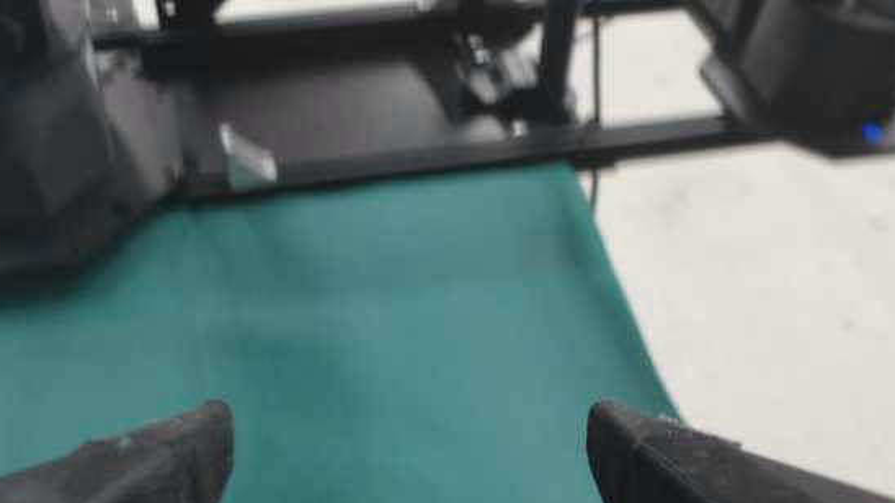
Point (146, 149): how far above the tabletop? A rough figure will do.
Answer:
~2 cm
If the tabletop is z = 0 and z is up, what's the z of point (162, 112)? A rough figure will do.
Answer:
~2 cm
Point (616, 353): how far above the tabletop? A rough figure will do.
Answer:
~0 cm
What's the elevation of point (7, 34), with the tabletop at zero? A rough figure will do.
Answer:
~11 cm
